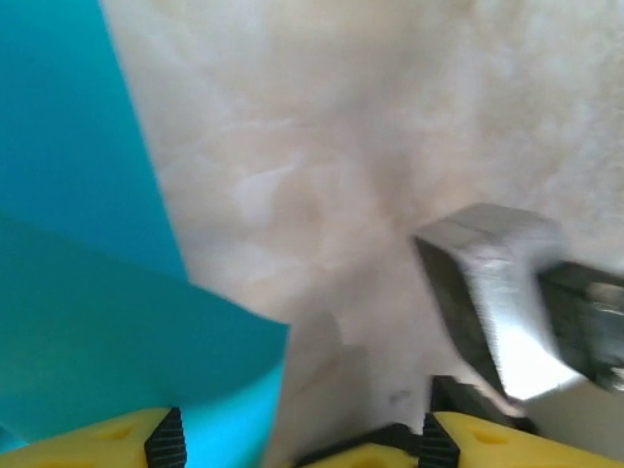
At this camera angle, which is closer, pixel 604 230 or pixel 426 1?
pixel 426 1

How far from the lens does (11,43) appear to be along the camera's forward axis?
90 millimetres

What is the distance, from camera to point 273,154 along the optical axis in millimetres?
136

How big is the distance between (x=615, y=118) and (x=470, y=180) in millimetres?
197

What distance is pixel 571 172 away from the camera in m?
0.291

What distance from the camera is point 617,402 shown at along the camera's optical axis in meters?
0.108

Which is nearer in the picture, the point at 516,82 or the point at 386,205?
the point at 386,205

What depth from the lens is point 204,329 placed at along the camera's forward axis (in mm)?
95

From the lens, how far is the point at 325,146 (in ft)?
0.489

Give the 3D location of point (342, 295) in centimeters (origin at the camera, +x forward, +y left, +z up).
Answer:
(16.1, -1.0, -2.0)

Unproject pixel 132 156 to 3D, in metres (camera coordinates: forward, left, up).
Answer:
(0.108, 0.039, 0.017)

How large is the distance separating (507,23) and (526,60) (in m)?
0.024

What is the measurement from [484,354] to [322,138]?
75 mm

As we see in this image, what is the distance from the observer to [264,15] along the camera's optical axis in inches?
5.10

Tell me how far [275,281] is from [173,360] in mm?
52

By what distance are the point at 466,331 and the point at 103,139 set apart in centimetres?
9.5

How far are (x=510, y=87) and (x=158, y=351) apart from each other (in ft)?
0.661

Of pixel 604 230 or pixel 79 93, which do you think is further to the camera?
pixel 604 230

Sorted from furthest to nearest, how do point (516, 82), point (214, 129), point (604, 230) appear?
1. point (604, 230)
2. point (516, 82)
3. point (214, 129)

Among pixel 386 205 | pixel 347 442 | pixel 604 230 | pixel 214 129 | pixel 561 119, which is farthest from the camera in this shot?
pixel 604 230

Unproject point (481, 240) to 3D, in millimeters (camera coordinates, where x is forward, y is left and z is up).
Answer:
(110, -37, -1)

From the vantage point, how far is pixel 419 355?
19.7 cm

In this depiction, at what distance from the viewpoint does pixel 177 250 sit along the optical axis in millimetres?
117
